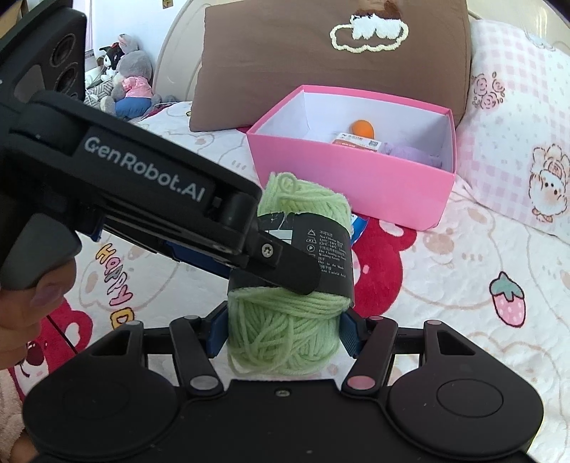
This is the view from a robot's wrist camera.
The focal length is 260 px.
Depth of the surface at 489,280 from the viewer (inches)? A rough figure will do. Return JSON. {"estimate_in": 8}
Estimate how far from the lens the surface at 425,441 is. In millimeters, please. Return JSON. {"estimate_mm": 33}
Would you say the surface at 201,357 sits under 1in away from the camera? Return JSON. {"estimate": false}
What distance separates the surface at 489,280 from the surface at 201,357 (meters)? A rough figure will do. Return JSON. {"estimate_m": 0.28}
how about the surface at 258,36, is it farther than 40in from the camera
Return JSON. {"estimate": false}
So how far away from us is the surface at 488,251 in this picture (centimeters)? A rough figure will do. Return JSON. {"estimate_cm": 23}
